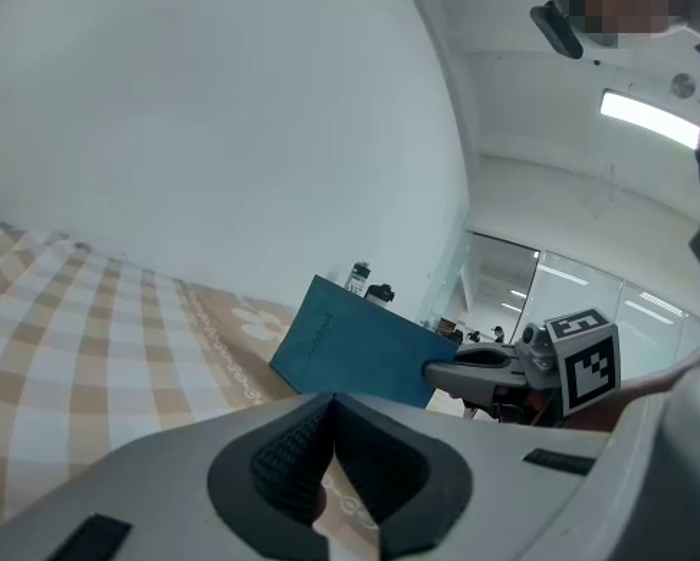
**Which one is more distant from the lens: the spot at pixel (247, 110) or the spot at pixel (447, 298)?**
The spot at pixel (447, 298)

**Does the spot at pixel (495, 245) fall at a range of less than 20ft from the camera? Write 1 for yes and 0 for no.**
1

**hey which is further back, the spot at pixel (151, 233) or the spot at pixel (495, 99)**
The spot at pixel (495, 99)

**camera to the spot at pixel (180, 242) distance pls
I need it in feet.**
1.4ft

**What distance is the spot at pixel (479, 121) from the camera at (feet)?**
7.0ft

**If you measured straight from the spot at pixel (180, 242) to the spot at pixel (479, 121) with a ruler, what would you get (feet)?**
10.6ft

